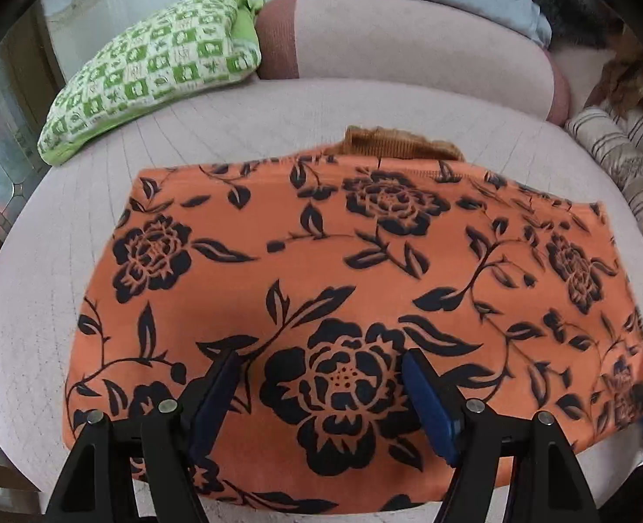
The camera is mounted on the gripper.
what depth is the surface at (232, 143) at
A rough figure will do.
0.28 meters

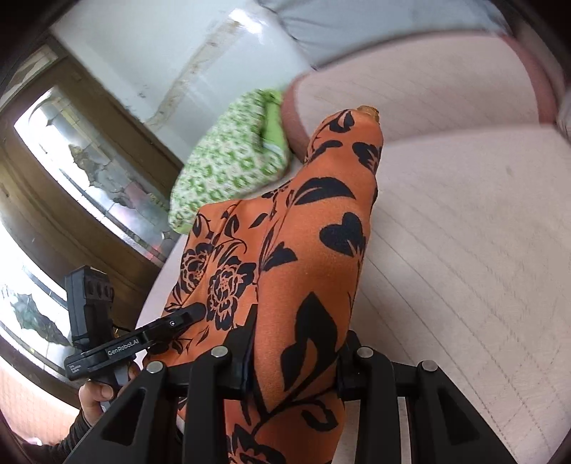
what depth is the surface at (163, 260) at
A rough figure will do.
1.09 meters

